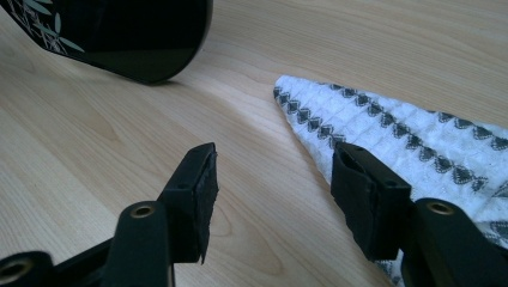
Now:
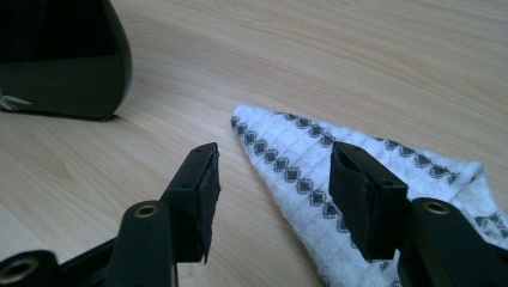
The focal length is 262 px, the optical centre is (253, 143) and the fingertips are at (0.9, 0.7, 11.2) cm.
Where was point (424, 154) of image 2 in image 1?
[484, 127]
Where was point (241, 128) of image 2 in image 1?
[284, 97]
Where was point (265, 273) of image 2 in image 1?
[305, 237]
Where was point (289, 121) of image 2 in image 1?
[334, 90]
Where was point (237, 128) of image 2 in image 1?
[280, 97]
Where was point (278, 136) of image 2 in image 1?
[323, 105]
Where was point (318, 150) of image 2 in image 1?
[364, 118]
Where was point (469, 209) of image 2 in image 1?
out of view
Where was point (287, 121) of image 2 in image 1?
[332, 91]
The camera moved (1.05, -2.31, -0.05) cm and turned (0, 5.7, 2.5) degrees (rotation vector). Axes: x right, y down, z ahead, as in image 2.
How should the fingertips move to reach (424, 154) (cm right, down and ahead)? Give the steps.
Same point in image 1: (484, 127)
Lens distortion: small
Corrected for the turn = (484, 127) rotated by (0, -5.7, -2.5) degrees = (440, 119)
Shift in y = 119 - 154 = -35 px
Pixels from centre = 119 - 143 = -24 px
Depth = (focal length × move down - pixels from centre × move ahead) / shift = (262 × (-2.31) - (-24) × (-0.05)) / (-35) = (-605.22 - 1.2) / (-35) = -606.42 / (-35) = 17.3 cm
Right of the camera = (x - centre x) × depth / focal length = (424 - 253) × 17.3 / 262 = 11.3 cm
Down from the camera = (y - centre y) × depth / focal length = (154 - 143) × 17.3 / 262 = 0.7 cm
From the fingertips = (right, down, depth) - fingertips = (11.3, 0.7, 17.3) - (0.9, 0.7, 11.2) = (10.4, 0.0, 6.1) cm
Is that point where the fingertips would close? no
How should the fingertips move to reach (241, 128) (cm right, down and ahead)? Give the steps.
Same point in image 1: (284, 97)
Lens distortion: small
Corrected for the turn = (284, 97) rotated by (0, -5.7, -2.5) degrees = (256, 97)
Shift in y = 97 - 128 = -31 px
Pixels from centre = 97 - 143 = -46 px
Depth = (focal length × move down - pixels from centre × move ahead) / shift = (262 × (-2.31) - (-46) × (-0.05)) / (-31) = (-605.22 - 2.3) / (-31) = -607.52 / (-31) = 19.6 cm
Right of the camera = (x - centre x) × depth / focal length = (241 - 253) × 19.6 / 262 = -0.9 cm
Down from the camera = (y - centre y) × depth / focal length = (128 - 143) × 19.6 / 262 = -1.1 cm
From the fingertips = (right, down, depth) - fingertips = (-0.9, -1.1, 19.6) - (0.9, 0.7, 11.2) = (-1.8, -1.8, 8.4) cm
Is that point where the fingertips would close? no
